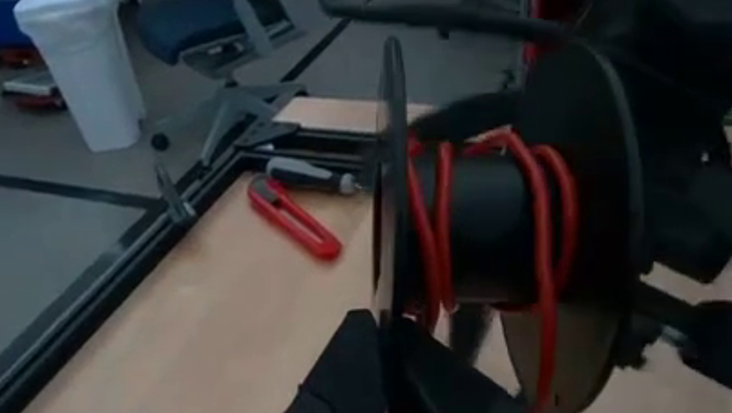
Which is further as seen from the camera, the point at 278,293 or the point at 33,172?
the point at 33,172

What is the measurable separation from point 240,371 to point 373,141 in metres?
0.31

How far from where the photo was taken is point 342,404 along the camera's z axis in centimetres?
6.9

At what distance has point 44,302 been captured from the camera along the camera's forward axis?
172.3cm

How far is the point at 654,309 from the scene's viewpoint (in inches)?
8.39

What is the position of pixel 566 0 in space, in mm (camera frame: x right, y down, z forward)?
(562, -575, 1725)

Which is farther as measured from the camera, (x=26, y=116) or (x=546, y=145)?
(x=26, y=116)

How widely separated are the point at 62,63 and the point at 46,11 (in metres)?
0.19

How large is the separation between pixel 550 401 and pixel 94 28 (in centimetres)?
244.7

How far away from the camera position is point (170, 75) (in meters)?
2.99

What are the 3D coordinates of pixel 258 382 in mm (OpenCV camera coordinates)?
(-80, 131, 428)

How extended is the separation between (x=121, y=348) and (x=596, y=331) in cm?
44.1

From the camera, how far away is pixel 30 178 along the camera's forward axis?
236.1 cm

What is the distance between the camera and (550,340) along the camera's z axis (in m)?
0.12

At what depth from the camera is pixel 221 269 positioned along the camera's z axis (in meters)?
0.54

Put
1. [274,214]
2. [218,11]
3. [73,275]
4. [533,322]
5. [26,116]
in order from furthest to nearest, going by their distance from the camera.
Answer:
[26,116]
[218,11]
[73,275]
[274,214]
[533,322]

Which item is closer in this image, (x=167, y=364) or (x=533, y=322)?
(x=533, y=322)

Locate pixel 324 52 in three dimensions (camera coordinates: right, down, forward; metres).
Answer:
(-0.219, -0.780, 3.052)

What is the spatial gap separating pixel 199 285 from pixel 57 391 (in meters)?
0.14

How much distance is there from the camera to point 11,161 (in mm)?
2500

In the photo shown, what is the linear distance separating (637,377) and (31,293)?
6.053 ft

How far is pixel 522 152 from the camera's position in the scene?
0.13 m

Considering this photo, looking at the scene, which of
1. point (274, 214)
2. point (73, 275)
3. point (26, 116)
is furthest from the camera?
point (26, 116)
